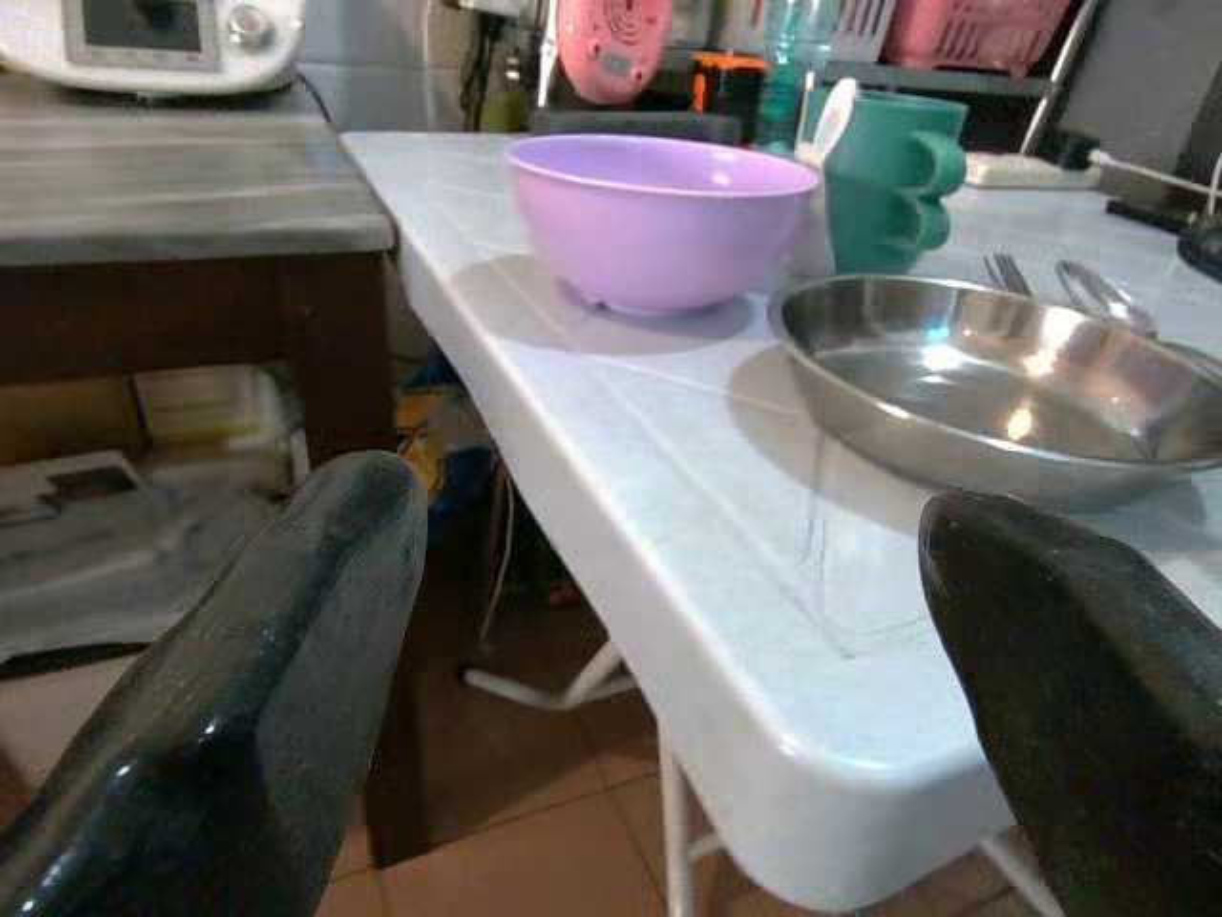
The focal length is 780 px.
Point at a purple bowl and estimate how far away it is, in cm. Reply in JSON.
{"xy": [655, 224], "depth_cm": 30.5}
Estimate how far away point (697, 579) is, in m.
0.197
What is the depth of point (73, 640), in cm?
78.5
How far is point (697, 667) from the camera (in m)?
0.186
